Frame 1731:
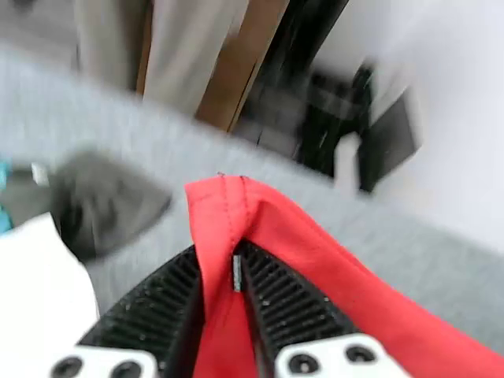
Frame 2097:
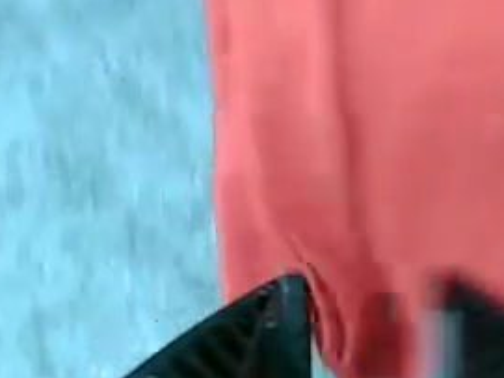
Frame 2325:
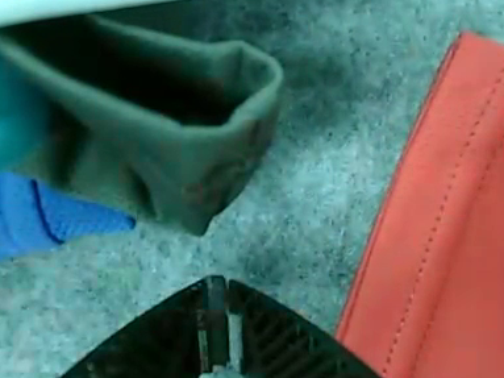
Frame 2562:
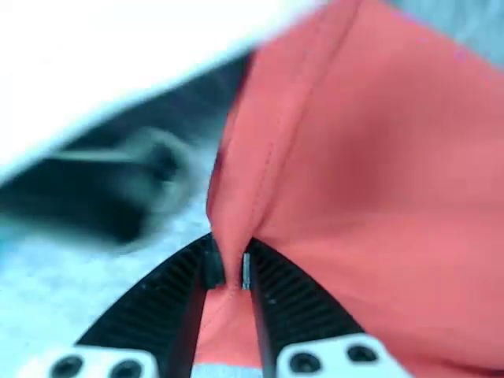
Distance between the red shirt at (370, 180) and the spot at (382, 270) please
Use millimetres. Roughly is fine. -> about 39 millimetres
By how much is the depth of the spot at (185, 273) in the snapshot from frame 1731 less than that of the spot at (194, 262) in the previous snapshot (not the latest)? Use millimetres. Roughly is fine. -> 37 millimetres
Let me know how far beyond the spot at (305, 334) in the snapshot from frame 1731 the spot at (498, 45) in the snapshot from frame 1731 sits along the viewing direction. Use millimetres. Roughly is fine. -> about 729 millimetres
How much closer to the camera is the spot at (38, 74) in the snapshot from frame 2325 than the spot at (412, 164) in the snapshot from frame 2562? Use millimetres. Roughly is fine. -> 40 millimetres
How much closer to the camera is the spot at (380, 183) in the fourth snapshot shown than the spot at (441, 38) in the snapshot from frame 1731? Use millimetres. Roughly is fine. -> 875 millimetres
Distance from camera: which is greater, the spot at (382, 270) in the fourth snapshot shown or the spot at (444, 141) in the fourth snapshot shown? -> the spot at (382, 270) in the fourth snapshot shown
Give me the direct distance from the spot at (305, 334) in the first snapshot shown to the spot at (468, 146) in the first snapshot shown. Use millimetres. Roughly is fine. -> about 925 millimetres
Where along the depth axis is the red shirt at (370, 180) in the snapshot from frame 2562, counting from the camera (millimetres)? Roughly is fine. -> about 127 millimetres
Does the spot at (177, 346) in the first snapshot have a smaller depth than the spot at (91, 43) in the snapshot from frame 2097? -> yes
